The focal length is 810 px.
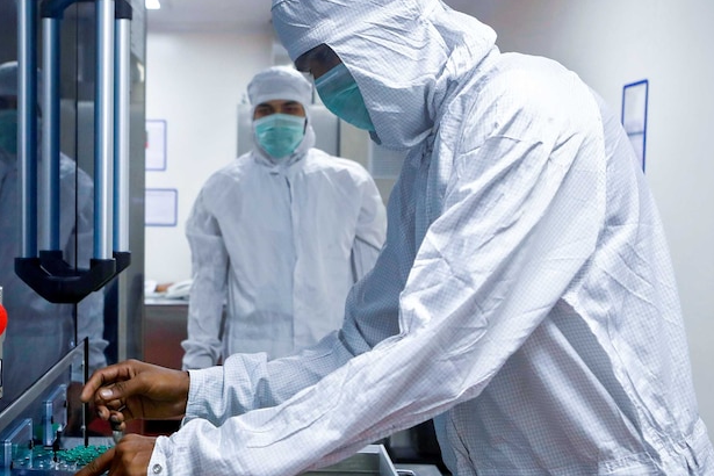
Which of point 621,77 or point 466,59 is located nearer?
point 466,59

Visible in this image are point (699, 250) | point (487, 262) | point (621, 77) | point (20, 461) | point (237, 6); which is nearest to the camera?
point (487, 262)

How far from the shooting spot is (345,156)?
3.91 metres

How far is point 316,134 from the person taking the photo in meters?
3.93

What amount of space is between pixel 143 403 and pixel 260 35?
3.89 meters

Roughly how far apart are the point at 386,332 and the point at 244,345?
64.2 inches

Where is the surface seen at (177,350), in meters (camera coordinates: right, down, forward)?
(-0.87, 0.54, 3.95)

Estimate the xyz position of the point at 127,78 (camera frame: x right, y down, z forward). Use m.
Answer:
(-0.32, -0.22, 1.15)

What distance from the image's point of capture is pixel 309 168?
291cm

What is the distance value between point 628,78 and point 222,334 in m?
1.69

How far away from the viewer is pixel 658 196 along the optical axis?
2.57 metres

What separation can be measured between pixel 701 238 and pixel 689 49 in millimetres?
559

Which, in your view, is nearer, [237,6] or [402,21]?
[402,21]

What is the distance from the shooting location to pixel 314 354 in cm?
126

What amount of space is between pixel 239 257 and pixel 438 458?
128 centimetres

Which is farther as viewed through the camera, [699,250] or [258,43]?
[258,43]

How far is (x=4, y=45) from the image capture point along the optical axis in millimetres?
938

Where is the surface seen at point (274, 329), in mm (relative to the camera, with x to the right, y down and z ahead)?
(-282, 313, 2792)

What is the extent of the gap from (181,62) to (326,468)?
153 inches

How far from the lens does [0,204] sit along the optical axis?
947 millimetres

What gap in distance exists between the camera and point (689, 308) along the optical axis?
2331 millimetres

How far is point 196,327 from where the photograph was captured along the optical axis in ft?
9.16

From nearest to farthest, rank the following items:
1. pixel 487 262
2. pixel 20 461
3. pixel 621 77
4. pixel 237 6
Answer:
pixel 487 262, pixel 20 461, pixel 621 77, pixel 237 6
